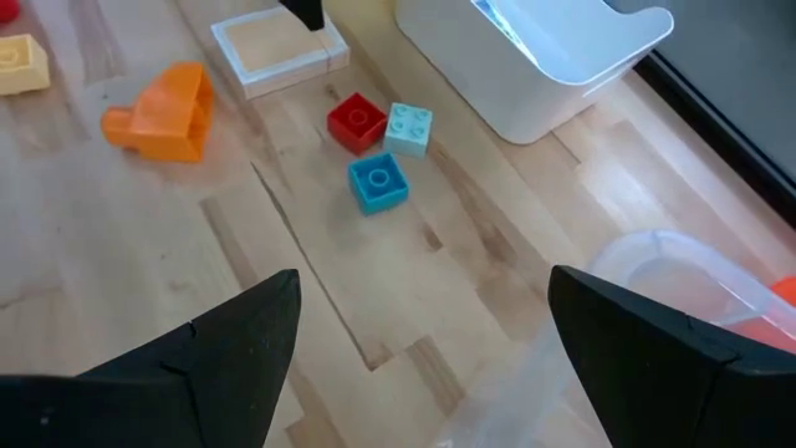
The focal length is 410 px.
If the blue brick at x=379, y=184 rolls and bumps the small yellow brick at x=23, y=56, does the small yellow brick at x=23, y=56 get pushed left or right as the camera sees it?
left
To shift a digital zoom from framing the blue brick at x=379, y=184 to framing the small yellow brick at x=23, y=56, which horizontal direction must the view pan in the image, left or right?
left
